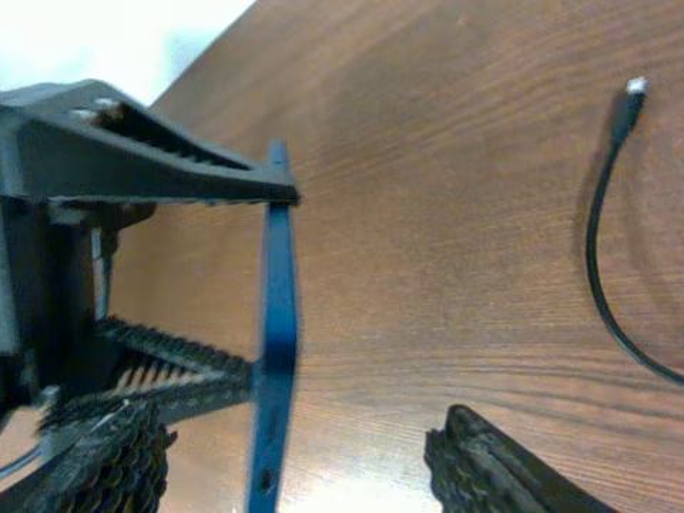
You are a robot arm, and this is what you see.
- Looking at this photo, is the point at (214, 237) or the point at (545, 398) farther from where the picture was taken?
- I'd go with the point at (214, 237).
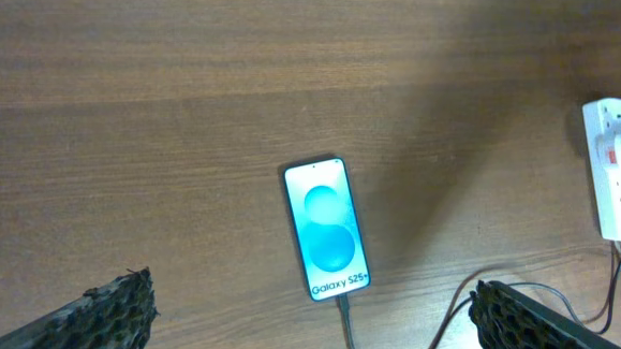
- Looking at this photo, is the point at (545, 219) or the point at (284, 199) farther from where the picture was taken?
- I'd go with the point at (545, 219).
